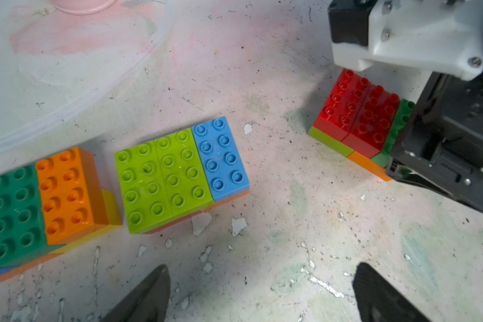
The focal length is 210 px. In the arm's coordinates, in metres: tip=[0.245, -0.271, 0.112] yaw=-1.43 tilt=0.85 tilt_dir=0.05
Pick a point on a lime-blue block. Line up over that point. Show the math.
Lime-blue block: pixel (179, 170)
Going straight down, the gripper lands at: (251, 251)
Offset right in the image ≈ -0.061 m
Offset up in the image ≈ 0.058 m
Image right, in the arm's axes = (cos(yaw), sin(yaw)) = (cos(-1.43), sin(-1.43)) = (0.140, -0.990)
Image up, in the arm's axes = (-sin(yaw), cos(yaw)) = (0.990, 0.140)
Move = offset right × image right + offset up × image up = -0.061 × (0.140, -0.990) + 0.058 × (0.990, 0.140) = (0.049, 0.069) m
New position = tip + move = (0.245, -0.271) + (0.049, 0.069) = (0.294, -0.202) m
Length of the move = √(0.049² + 0.069²) = 0.085 m
Lined up to begin with (within 0.02 m)? 0.085 ≥ 0.02, so no
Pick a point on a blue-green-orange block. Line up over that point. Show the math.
Blue-green-orange block: pixel (33, 206)
Going straight down, the gripper lands at: (251, 251)
Offset right in the image ≈ -0.164 m
Offset up in the image ≈ 0.032 m
Image right, in the arm's axes = (cos(yaw), sin(yaw)) = (cos(-1.43), sin(-1.43)) = (0.140, -0.990)
Image up, in the arm's axes = (-sin(yaw), cos(yaw)) = (0.990, 0.140)
Move = offset right × image right + offset up × image up = -0.164 × (0.140, -0.990) + 0.032 × (0.990, 0.140) = (0.009, 0.167) m
New position = tip + move = (0.245, -0.271) + (0.009, 0.167) = (0.254, -0.104) m
Length of the move = √(0.009² + 0.167²) = 0.167 m
Lined up to begin with (within 0.02 m)? 0.167 ≥ 0.02, so no
